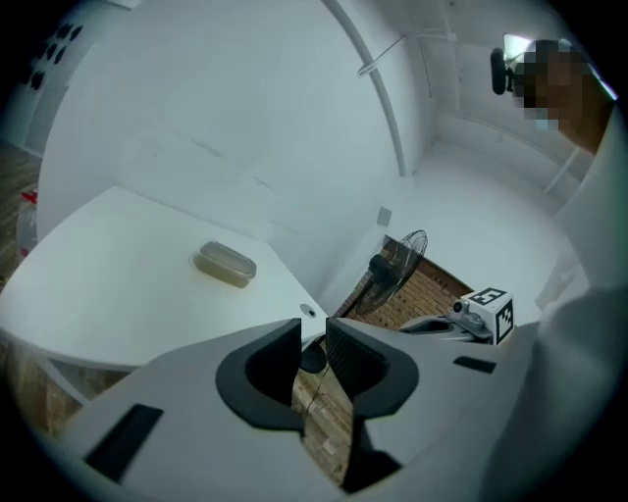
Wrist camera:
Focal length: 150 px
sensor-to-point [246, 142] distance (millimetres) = 512
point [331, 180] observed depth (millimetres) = 909
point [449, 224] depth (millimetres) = 1208
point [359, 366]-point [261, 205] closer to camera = point [359, 366]
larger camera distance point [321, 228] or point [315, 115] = point [321, 228]
